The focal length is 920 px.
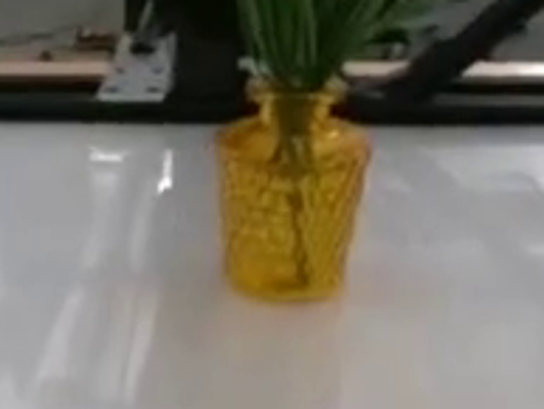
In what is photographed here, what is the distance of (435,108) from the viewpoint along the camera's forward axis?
0.722 metres

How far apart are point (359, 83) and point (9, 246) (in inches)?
12.66

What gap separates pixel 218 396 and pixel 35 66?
0.506 meters

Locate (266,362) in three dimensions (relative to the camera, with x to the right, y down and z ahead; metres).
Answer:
(-0.003, 0.071, 0.417)

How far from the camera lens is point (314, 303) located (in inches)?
18.48

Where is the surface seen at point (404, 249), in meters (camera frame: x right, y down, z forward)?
(0.069, 0.026, 0.533)

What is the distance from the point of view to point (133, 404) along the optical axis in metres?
0.381

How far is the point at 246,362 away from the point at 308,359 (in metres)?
0.028

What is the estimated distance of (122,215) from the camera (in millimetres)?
555

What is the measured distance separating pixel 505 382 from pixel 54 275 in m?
0.224

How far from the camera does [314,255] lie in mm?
467

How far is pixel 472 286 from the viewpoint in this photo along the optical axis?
498mm

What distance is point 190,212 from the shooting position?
56.4 cm

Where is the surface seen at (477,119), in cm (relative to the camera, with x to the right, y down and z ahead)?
(14.0, -5.7, 72.5)

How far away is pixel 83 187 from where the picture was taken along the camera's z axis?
1.953 ft

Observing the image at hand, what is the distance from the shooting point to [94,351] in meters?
0.416

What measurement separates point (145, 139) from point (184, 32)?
8.3 centimetres
